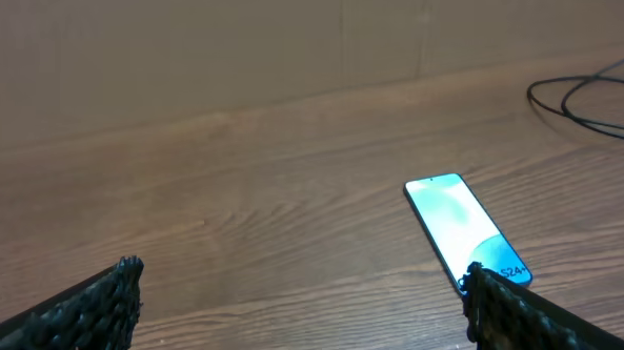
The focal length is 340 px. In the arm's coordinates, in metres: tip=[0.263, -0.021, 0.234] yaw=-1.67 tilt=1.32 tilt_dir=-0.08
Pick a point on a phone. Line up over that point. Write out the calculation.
Phone: pixel (467, 239)
Spot straight below the gripper: below the image
Gap right in the image ≈ 0.158 m
Gap up in the image ≈ 0.177 m
Image right, in the arm's axes = (cos(yaw), sin(yaw)) = (cos(-1.67), sin(-1.67)) = (-0.099, -0.995)
Image up, in the arm's axes = (-sin(yaw), cos(yaw)) = (0.995, -0.099)
Move = gap right × image right + gap up × image up = 0.158 × (-0.099, -0.995) + 0.177 × (0.995, -0.099) = (0.160, -0.175) m
New position = tip + move = (0.263, -0.021) + (0.160, -0.175) = (0.423, -0.196) m
Distance to move = √(0.160² + (-0.175)²) = 0.237 m
Lined up already (within 0.02 m)? 0.237 ≥ 0.02, so no
